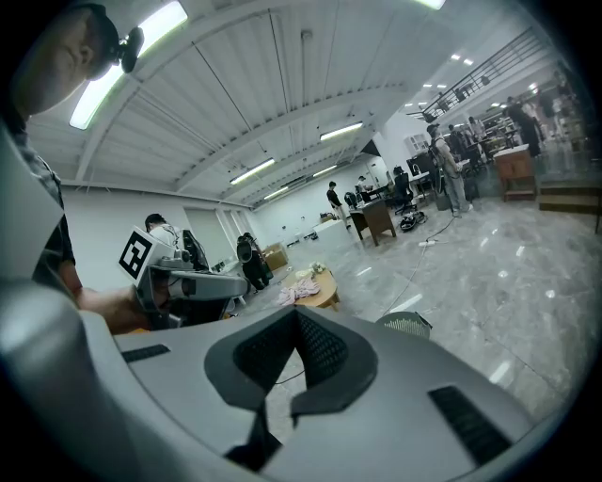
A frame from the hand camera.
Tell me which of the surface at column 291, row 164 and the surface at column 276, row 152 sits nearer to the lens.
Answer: surface at column 276, row 152
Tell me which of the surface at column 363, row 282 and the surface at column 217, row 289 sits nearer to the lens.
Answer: surface at column 217, row 289
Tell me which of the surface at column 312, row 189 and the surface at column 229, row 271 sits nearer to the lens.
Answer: surface at column 229, row 271
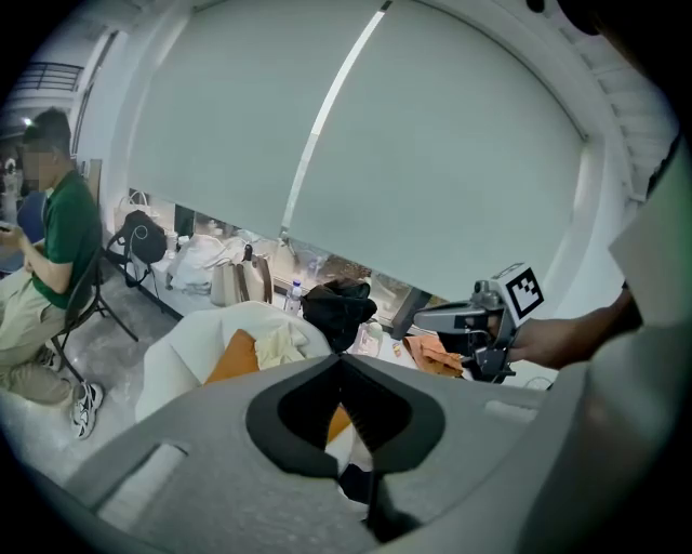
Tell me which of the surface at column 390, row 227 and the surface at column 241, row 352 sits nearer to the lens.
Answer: surface at column 241, row 352
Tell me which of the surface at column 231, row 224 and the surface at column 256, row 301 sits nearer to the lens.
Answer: surface at column 256, row 301
